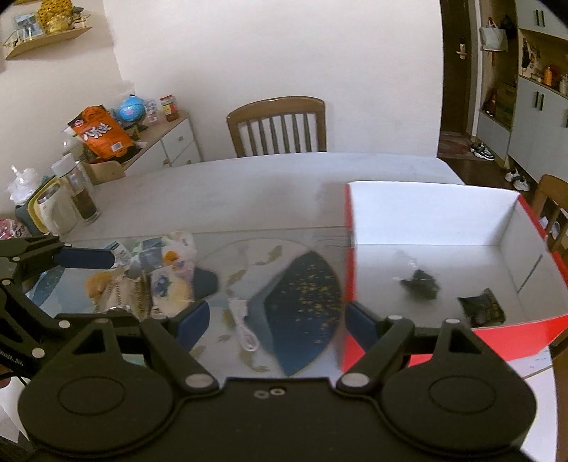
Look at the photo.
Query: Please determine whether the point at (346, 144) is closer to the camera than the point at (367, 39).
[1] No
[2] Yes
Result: 1
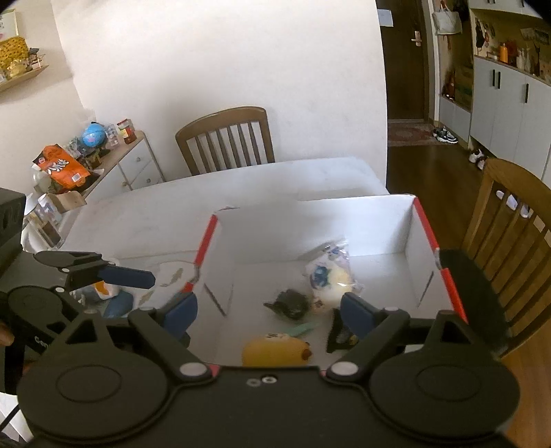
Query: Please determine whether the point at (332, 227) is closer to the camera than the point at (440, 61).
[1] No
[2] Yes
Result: 2
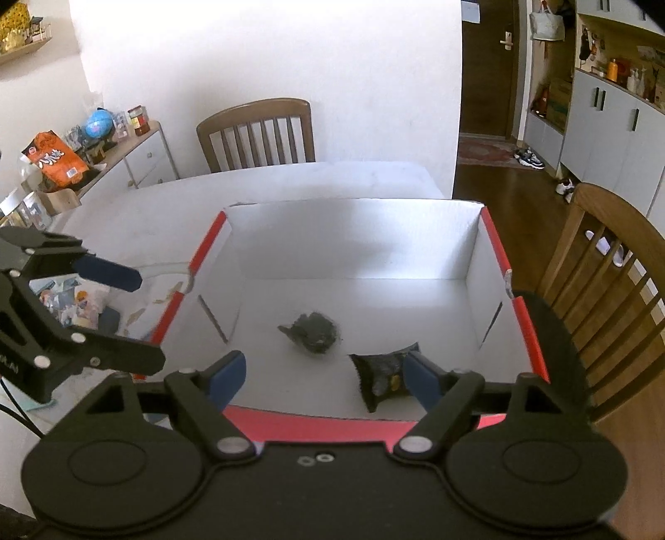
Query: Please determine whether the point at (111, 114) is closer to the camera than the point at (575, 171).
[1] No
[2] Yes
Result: 2
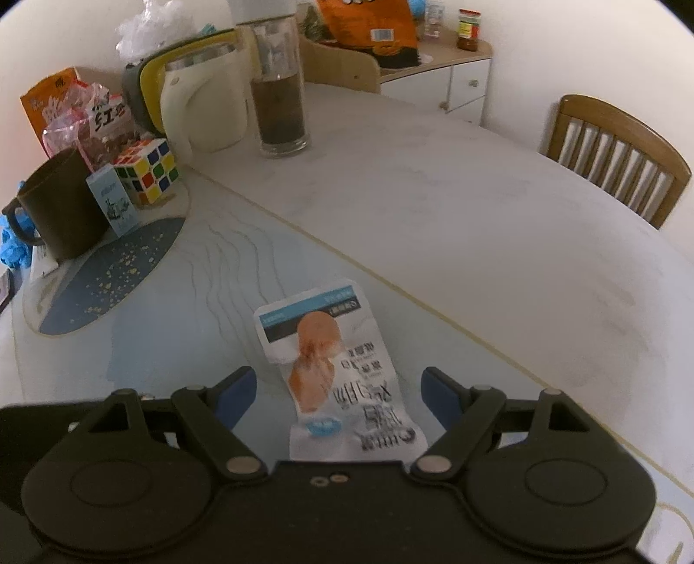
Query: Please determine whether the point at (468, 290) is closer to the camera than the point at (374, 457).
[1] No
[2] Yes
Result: 1
